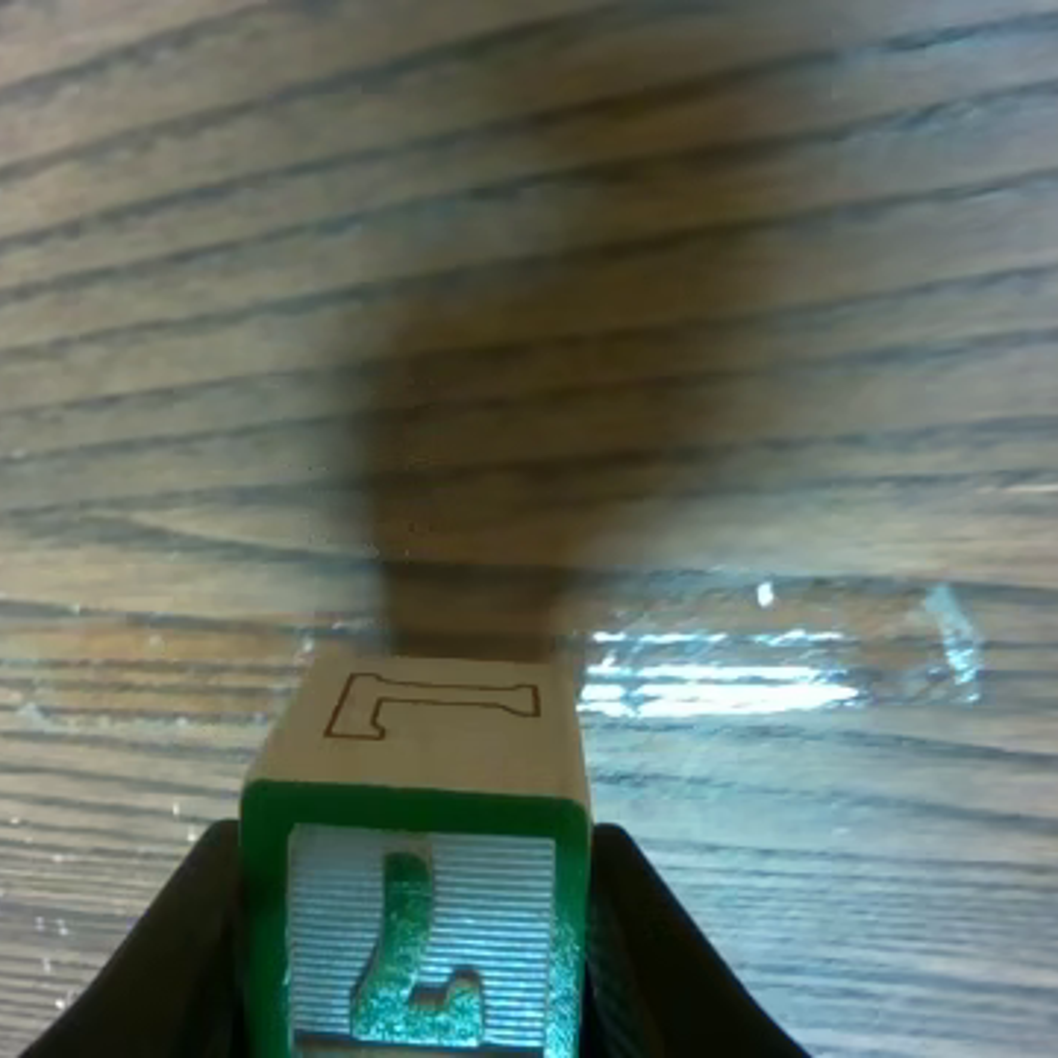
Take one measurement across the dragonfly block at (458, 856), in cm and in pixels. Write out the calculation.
Physical size ≈ 2.8 cm
Opposite edges: (245, 856), (586, 856)
Size in the image = 586 − 245 = 341 px
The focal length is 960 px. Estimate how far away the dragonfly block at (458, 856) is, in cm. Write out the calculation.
Depth = focal length × physical size / size in the image = 960 × 2.8 / 341 = 7.9 cm
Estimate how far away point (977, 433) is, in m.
0.100
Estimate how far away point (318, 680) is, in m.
0.104
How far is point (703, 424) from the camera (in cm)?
10.6
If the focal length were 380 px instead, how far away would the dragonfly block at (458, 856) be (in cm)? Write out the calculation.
Depth = focal length × physical size / size in the image = 380 × 2.8 / 341 = 3.1 cm
